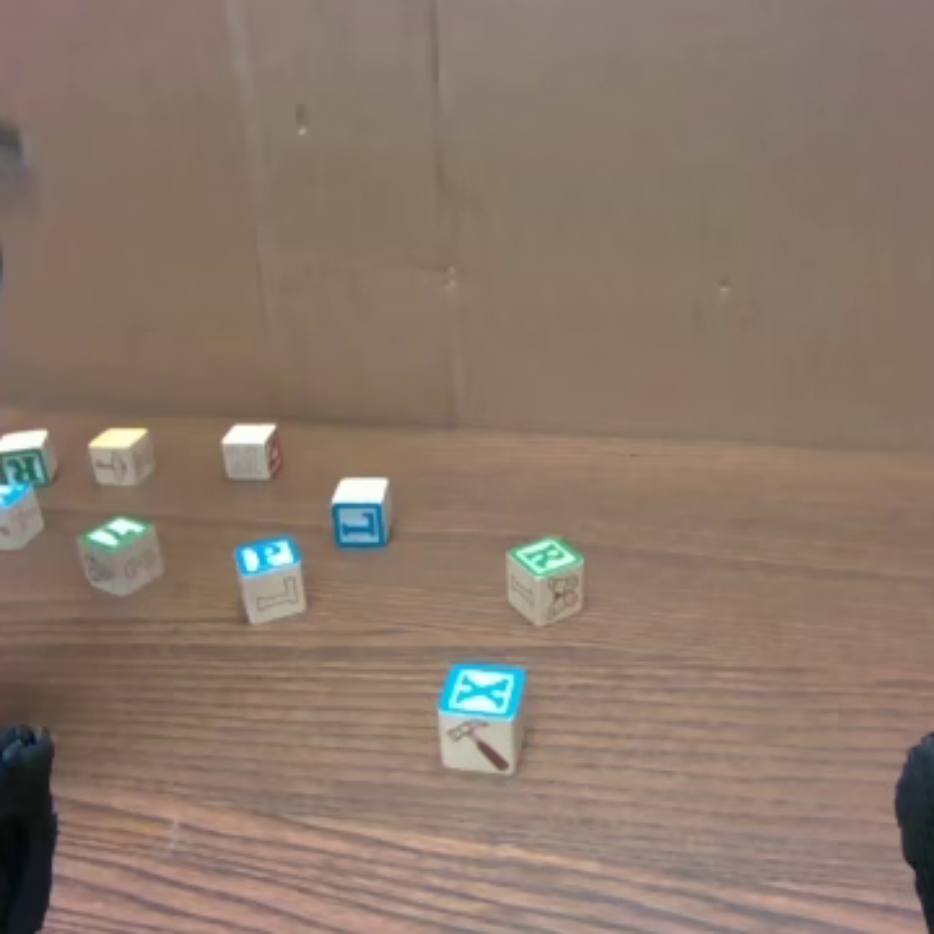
Query: Is the gripper more to the left than the green-faced cube seen at (123, 561) is? Reply YES or NO.
Result: NO.
Query: Could you work out how far sideways the hand needs to shift to line up with the blue-faced cube seen at (481, 704)?
Result: 0.8 cm to the left.
Query: Report the distance the blue-faced cube seen at (481, 704) lies ahead of the fingertips along the gripper's heading.
Result: About 18.5 cm.
Query: how much further forward from the jaw tips to the green-faced cube seen at (123, 561)
Result: About 31.7 cm.
